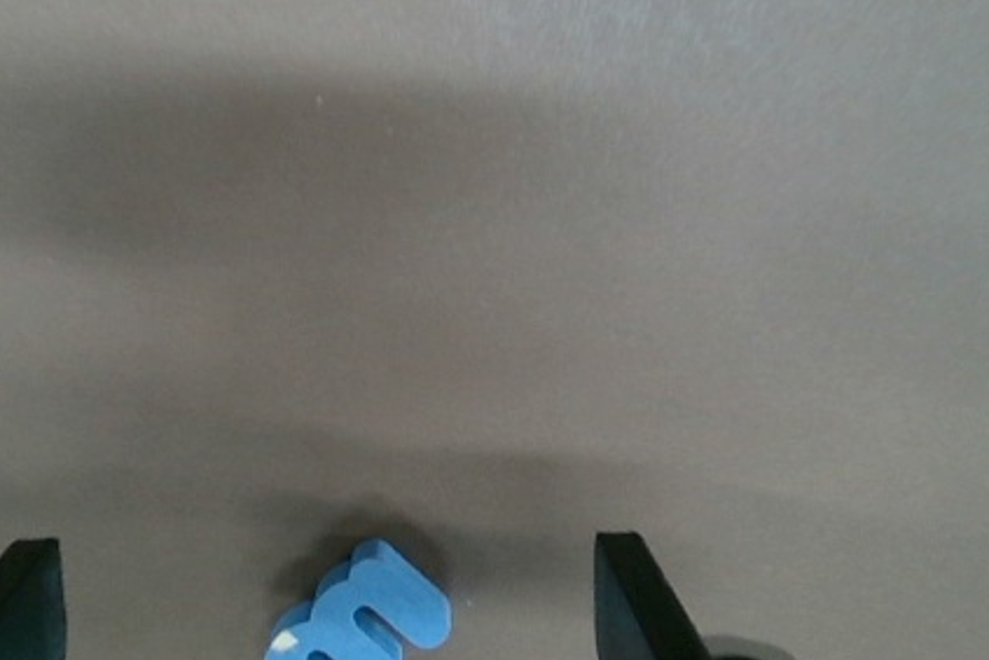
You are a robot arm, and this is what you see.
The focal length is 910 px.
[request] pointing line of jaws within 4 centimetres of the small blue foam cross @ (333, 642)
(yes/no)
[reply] yes
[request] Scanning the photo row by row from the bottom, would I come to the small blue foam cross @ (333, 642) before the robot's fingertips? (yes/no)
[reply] yes
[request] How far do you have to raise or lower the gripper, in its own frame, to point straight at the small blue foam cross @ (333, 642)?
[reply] 2.4 centimetres down
